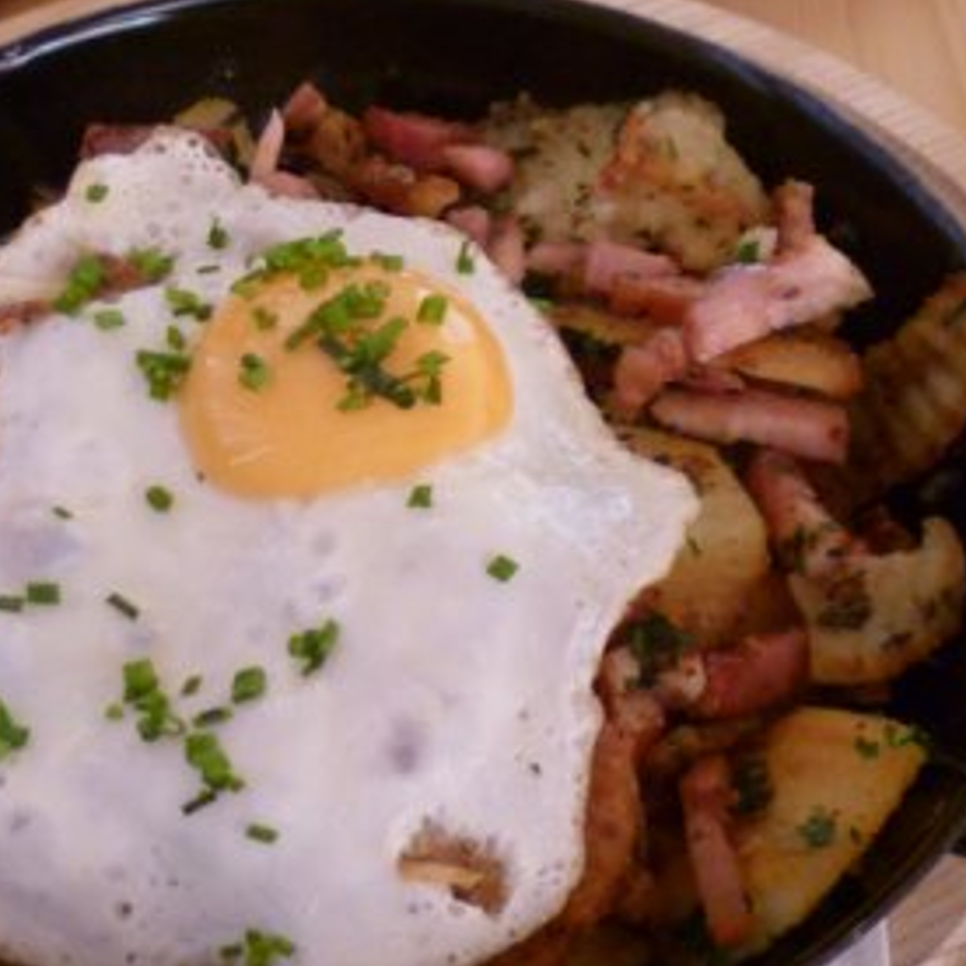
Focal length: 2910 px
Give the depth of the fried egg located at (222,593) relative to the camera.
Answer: Around 38.4 cm.
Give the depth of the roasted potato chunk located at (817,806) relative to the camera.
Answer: Around 37.4 cm.
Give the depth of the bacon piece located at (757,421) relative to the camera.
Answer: Around 41.7 cm.
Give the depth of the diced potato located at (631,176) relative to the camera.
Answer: Around 44.1 cm.
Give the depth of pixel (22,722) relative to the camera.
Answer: Around 37.7 cm.
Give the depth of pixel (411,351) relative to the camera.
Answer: Around 40.4 cm.
